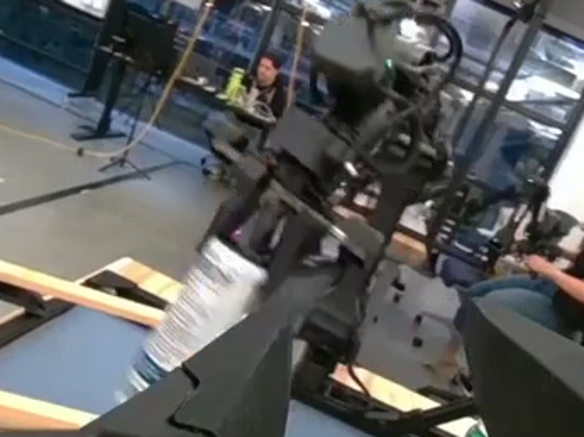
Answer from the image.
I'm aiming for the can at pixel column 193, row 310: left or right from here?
left
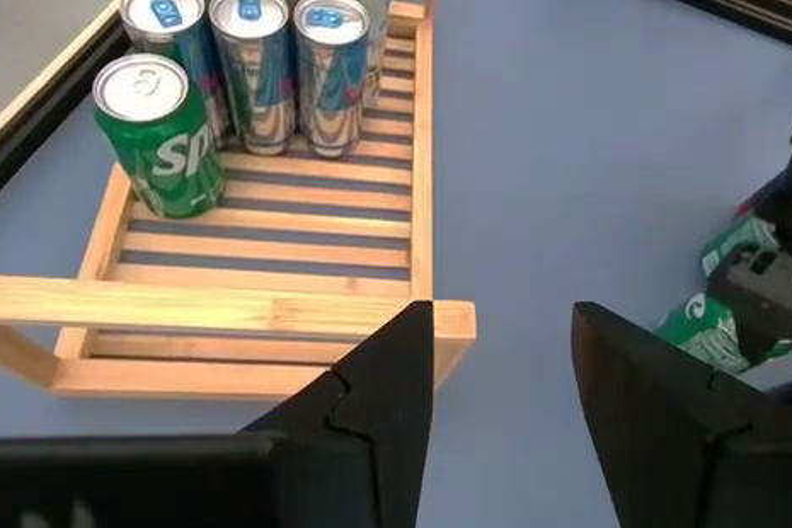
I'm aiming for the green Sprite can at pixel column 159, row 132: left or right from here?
left
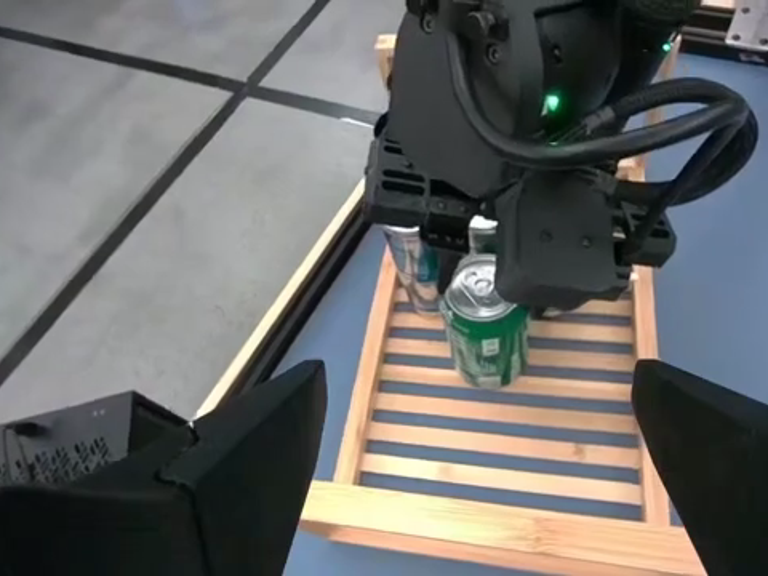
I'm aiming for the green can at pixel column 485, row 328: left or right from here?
right
